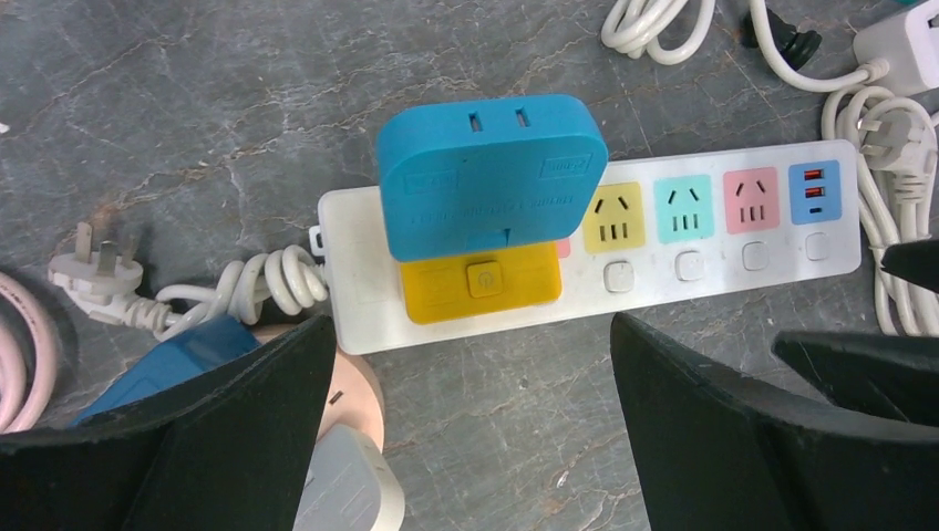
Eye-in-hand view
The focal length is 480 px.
Q1. quick one: does the white power strip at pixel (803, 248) have to move left or right to line up with the gripper?
A1. left

Q2. If the white power strip stays put, which way does the dark-blue cube adapter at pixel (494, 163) go to reach it, right or left?
A2. right

Q3. To reach where the white power strip sits, must the dark-blue cube adapter move closer to the camera or farther from the camera?
A3. farther

Q4. To bring the dark-blue cube adapter over to the white power strip, does the robot need to move it down or up in the image?
A4. down

